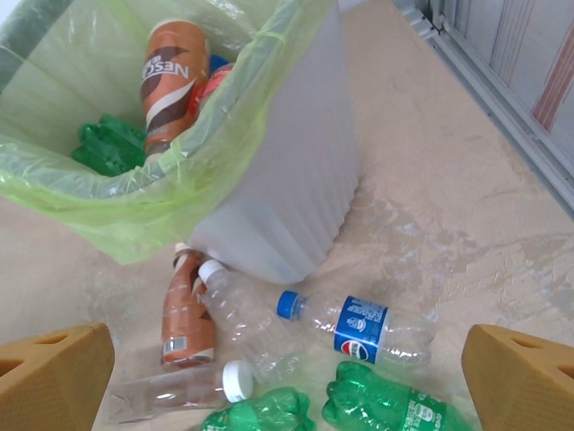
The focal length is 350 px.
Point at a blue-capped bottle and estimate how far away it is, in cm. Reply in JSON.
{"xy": [373, 332], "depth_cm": 33.0}
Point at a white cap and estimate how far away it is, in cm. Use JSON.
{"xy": [238, 373], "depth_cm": 36.2}
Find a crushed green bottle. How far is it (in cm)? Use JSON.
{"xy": [365, 401], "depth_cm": 31.3}
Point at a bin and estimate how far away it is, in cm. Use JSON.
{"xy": [256, 184], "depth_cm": 21.9}
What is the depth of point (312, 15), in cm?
18.7
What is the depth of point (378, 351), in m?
0.33
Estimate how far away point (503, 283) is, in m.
0.36
